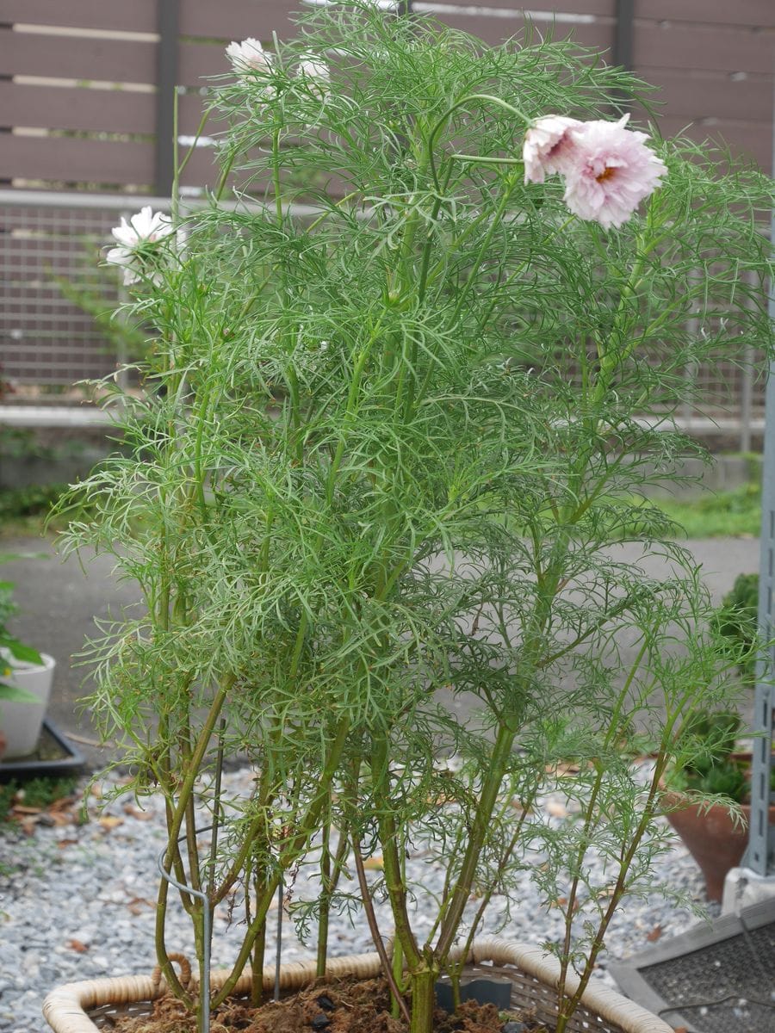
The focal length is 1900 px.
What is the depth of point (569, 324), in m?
1.427
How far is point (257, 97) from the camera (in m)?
1.357
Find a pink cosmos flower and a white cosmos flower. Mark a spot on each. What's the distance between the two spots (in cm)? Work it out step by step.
Pink cosmos flower: at (609, 171), depth ≈ 116.8 cm
White cosmos flower: at (139, 242), depth ≈ 141.2 cm
Difference in the image plane ≈ 32.1 cm
Depth difference = 141.2 - 116.8 = 24.4 cm
Distance = sqrt(difference in the image plane^2 + depth difference^2) = sqrt(32.1^2 + 24.4^2) = 40.3 cm
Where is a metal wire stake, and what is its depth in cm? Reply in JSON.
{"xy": [278, 938], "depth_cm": 148.9}
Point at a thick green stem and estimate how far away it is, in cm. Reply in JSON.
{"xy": [174, 838], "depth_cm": 140.0}
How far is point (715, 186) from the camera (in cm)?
142.7
